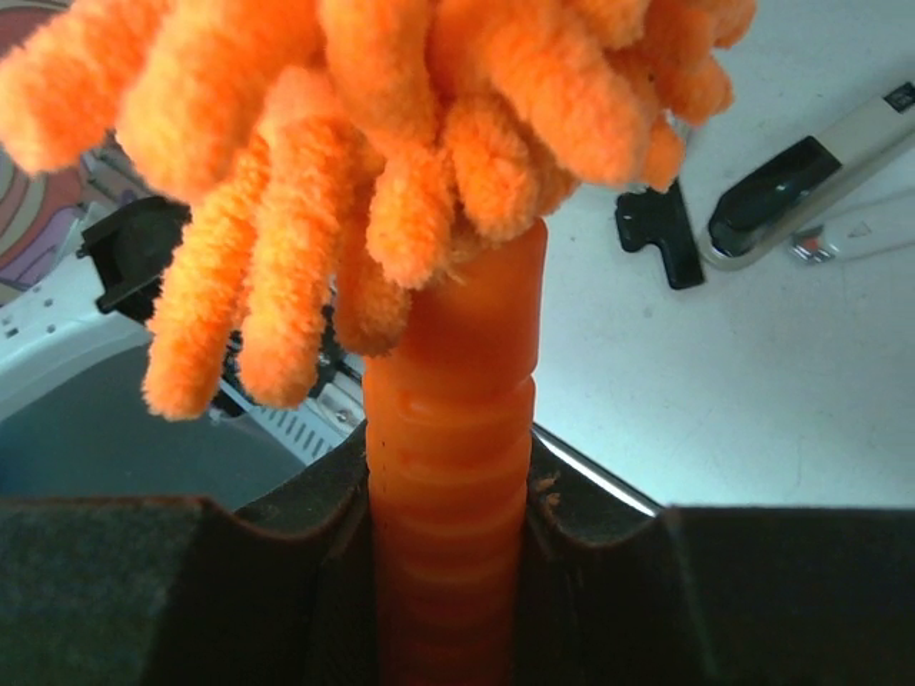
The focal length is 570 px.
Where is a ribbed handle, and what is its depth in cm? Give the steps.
Pixel: (449, 400)
Endpoints: (368, 447), (528, 459)
Span in pixels = sqrt((528 - 368)**2 + (459 - 447)**2) = 160 px
Real span ~ 2.3 cm
Depth = focal length * real span / span in pixels = 570 * 2.3 / 160 = 8.2 cm
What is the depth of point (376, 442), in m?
0.081
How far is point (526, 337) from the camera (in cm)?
7.7
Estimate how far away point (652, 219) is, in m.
0.366
